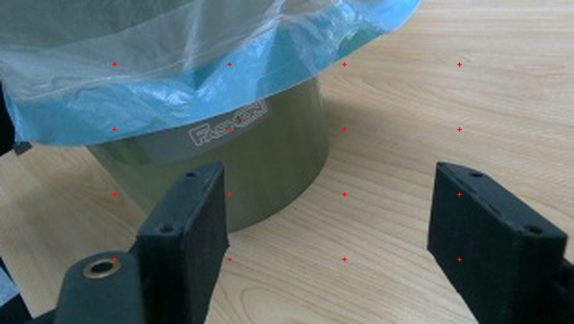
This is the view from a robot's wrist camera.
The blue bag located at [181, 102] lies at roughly 19.8 centimeters from the camera.
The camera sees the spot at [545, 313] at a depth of 7.1 centimeters.
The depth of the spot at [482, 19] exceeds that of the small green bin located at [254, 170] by 16.8 centimeters.
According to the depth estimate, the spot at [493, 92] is 31.3 centimeters from the camera.
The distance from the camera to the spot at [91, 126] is 19.8 centimeters.
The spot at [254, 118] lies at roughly 23.3 centimeters from the camera.
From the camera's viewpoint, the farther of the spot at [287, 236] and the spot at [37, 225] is the spot at [37, 225].
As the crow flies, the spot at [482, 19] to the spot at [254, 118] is 31.8 centimeters.
